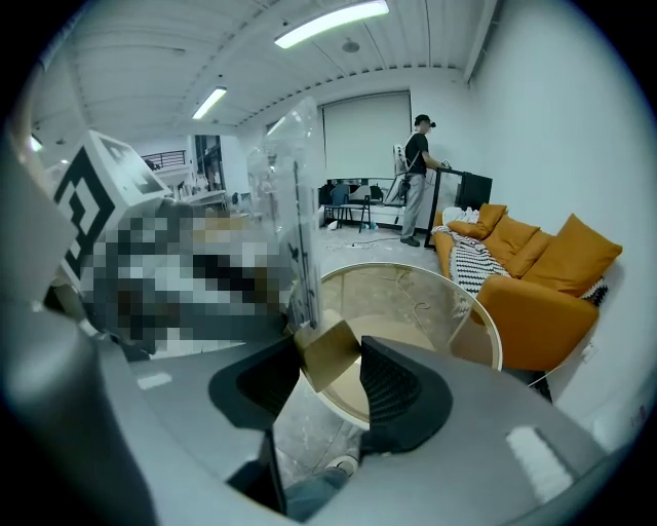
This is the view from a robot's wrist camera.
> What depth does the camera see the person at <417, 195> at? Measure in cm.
183.1 centimetres
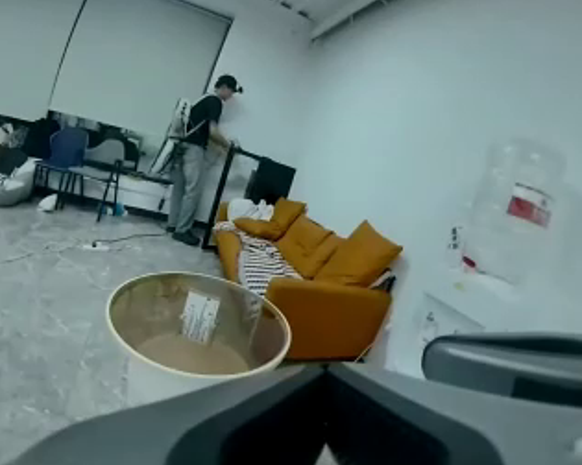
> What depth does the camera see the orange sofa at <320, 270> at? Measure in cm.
160.8 centimetres
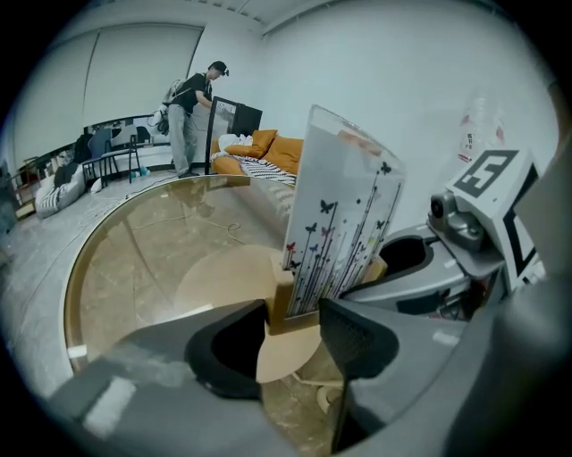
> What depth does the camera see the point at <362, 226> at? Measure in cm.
7.5 centimetres
